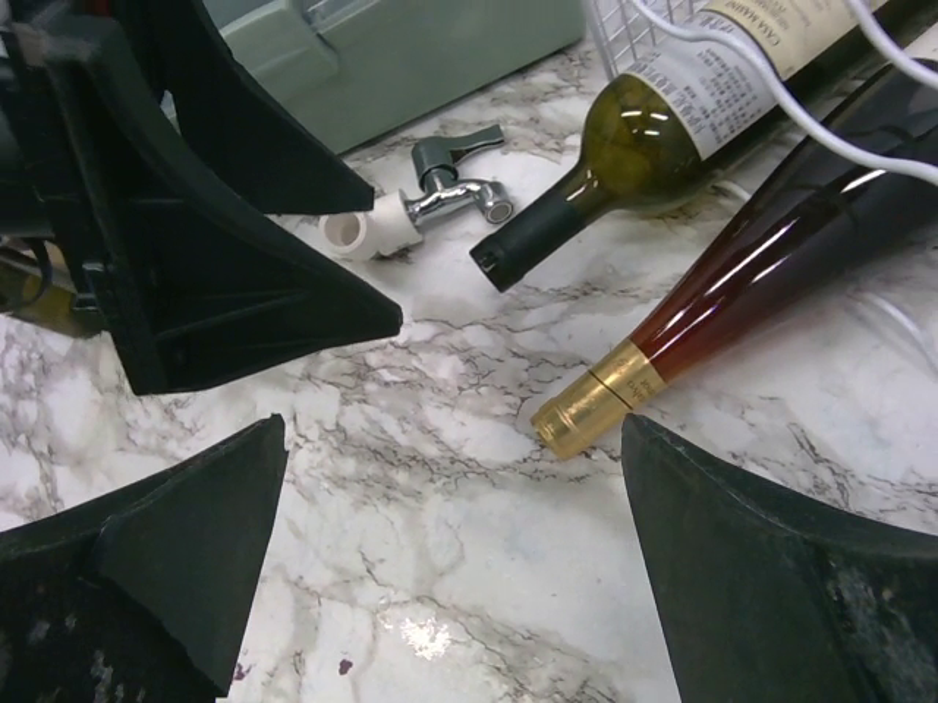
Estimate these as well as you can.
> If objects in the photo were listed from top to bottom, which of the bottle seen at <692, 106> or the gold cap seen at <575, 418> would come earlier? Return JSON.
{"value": "the bottle"}
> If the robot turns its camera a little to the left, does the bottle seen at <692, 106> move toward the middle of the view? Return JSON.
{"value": "no"}
